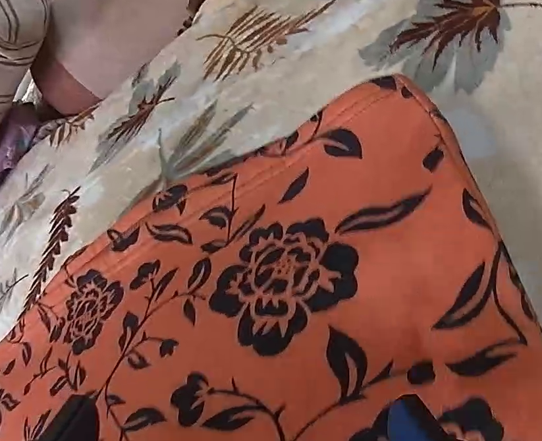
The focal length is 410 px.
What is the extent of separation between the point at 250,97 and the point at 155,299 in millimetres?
199

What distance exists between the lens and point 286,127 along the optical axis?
0.304m

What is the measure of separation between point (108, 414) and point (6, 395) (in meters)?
0.176

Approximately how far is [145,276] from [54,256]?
0.233m

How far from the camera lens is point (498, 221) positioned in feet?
0.560

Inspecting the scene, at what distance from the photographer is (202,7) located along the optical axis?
1.733 feet

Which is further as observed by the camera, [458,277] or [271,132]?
[271,132]

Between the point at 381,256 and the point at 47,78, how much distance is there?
67.8 cm

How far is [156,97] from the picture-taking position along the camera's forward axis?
1.572 feet

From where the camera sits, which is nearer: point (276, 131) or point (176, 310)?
point (176, 310)

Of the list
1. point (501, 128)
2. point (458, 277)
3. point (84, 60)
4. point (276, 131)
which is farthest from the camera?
point (84, 60)

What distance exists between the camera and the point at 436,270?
5.85 inches

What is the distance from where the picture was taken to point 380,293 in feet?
0.528

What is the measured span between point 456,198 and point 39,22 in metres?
0.632

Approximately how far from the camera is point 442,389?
0.123 meters

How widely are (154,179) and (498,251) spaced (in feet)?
1.025

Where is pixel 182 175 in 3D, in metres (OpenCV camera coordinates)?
(-0.076, -0.040, 0.350)

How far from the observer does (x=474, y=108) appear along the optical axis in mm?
211

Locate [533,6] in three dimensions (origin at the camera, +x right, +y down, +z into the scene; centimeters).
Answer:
(19.0, -16.3, 21.9)

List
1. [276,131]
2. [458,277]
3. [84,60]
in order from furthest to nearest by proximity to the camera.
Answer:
[84,60], [276,131], [458,277]

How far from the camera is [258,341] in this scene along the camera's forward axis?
0.181 meters

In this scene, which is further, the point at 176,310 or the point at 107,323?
the point at 107,323

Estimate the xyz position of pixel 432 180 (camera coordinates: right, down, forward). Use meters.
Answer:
(0.071, -0.019, 0.171)
